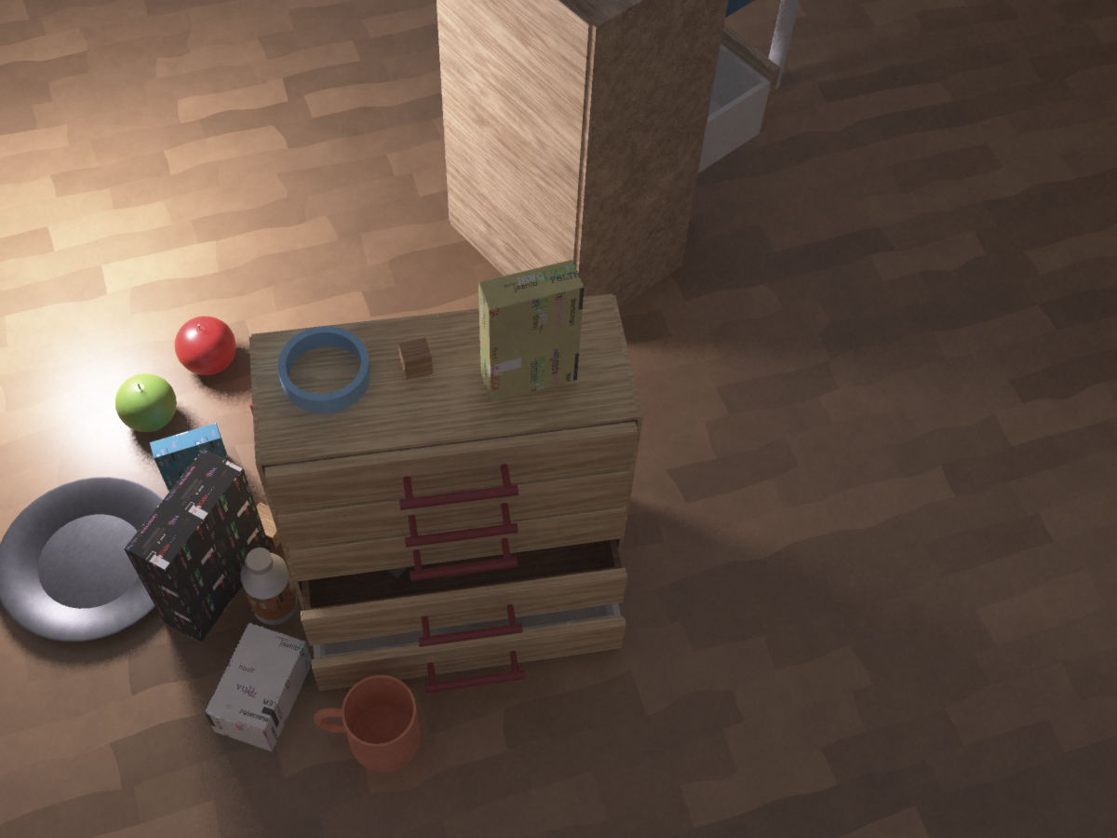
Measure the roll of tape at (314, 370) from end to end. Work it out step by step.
Actual size ≈ 9.2 cm
Opposite edges: (278, 370), (370, 370)
Size in pixels = 370 − 278 = 92 px
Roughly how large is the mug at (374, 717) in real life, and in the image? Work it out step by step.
Actual size ≈ 10.6 cm
Opposite edges: (349, 692), (413, 756)
Size in pixels = √((413 − 349)² + (756 − 692)²) = 91 px
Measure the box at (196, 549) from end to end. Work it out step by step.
Actual size ≈ 19.1 cm
Opposite edges: (155, 605), (247, 480)
Size in pixels = √((247 − 155)² + (605 − 480)²) = 155 px
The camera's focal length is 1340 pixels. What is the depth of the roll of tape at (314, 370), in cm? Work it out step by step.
Depth = focal length × actual size ÷ size in pixels = 1340 × 9.2 ÷ 92 = 134.0 cm
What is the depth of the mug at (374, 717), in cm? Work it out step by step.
Depth = focal length × actual size ÷ size in pixels = 1340 × 10.6 ÷ 91 = 156.1 cm
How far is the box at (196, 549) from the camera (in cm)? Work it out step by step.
Depth = focal length × actual size ÷ size in pixels = 1340 × 19.1 ÷ 155 = 165.1 cm
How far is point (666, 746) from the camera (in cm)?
161.3
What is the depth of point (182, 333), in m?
1.83
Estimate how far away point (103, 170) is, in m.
2.07
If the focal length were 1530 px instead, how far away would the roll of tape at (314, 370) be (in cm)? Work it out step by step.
Depth = focal length × actual size ÷ size in pixels = 1530 × 9.2 ÷ 92 = 153.0 cm
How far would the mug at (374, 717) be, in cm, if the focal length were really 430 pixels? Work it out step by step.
Depth = focal length × actual size ÷ size in pixels = 430 × 10.6 ÷ 91 = 50.1 cm
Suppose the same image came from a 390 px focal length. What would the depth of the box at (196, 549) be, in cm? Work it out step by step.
Depth = focal length × actual size ÷ size in pixels = 390 × 19.1 ÷ 155 = 48.1 cm
